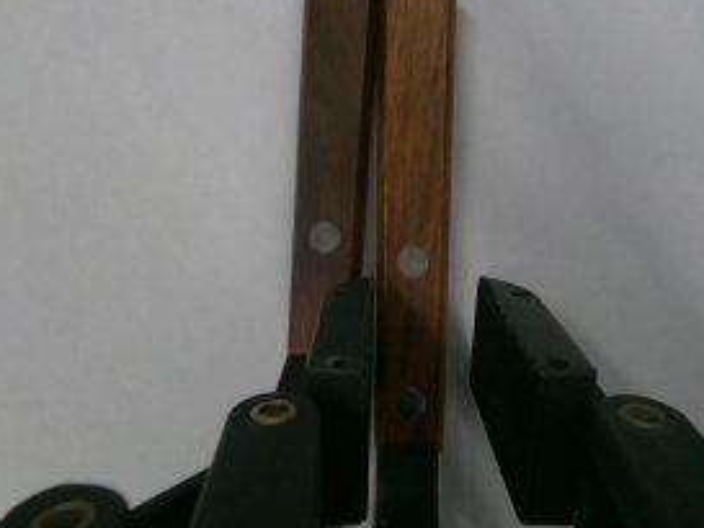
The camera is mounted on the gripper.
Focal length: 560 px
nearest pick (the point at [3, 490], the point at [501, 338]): point at [501, 338]
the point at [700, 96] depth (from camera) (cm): 11.9
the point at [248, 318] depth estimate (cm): 12.0
